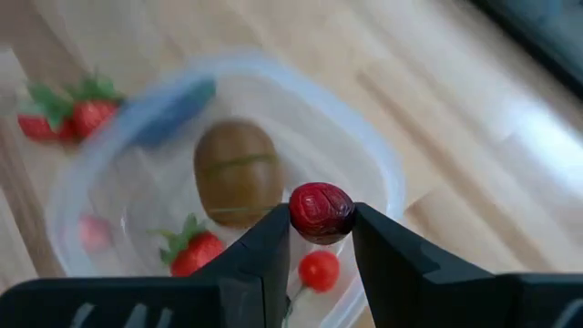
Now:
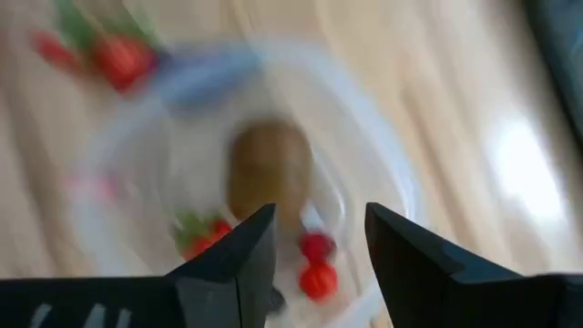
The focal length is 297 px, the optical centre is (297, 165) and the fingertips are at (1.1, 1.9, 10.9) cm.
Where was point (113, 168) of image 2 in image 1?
[95, 208]
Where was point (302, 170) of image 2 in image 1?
[266, 159]
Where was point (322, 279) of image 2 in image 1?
[323, 266]
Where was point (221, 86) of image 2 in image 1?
[181, 113]
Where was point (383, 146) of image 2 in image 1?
[353, 128]
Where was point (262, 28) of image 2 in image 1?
[201, 50]
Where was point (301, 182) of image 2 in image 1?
[268, 171]
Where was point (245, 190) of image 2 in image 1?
[217, 191]
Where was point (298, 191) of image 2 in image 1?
[267, 180]
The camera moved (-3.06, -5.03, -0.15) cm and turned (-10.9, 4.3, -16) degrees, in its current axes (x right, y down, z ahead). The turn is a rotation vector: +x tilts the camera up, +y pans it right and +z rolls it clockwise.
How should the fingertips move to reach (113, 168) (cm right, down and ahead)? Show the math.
In image 1: (95, 208)
Lens distortion: small
Without the rotation = (95, 208) rotated by (10.9, -4.3, 16) degrees = (62, 88)
Shift in y = 88 - 168 = -80 px
Pixels from centre = 88 - 165 = -77 px
Depth = (focal length * move down - pixels from centre * move ahead) / shift = (297 * (-5.03) - (-77) * (-0.15)) / (-80) = (-1493.91 - 11.55) / (-80) = -1505.46 / (-80) = 18.8 cm
Right of the camera: about -11.8 cm
Down from the camera: about 0.2 cm
From the fingertips = (right, down, depth) - fingertips = (-11.8, 0.2, 18.8) - (1.1, 1.9, 10.9) = (-12.9, -1.7, 7.9) cm
Between the fingers? no
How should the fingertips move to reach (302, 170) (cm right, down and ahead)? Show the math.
In image 1: (266, 159)
Lens distortion: small
Without the rotation = (266, 159) rotated by (10.9, -4.3, 16) degrees = (253, 90)
Shift in y = 90 - 170 = -80 px
Pixels from centre = 90 - 165 = -75 px
Depth = (focal length * move down - pixels from centre * move ahead) / shift = (297 * (-5.03) - (-75) * (-0.15)) / (-80) = (-1493.91 - 11.25) / (-80) = -1505.16 / (-80) = 18.8 cm
Right of the camera = (x - centre x) * depth / focal length = (302 - 297) * 18.8 / 297 = 0.3 cm
Down from the camera = (y - centre y) * depth / focal length = (170 - 165) * 18.8 / 297 = 0.3 cm
From the fingertips = (right, down, depth) - fingertips = (0.3, 0.3, 18.8) - (1.1, 1.9, 10.9) = (-0.8, -1.6, 7.9) cm
Between the fingers? no
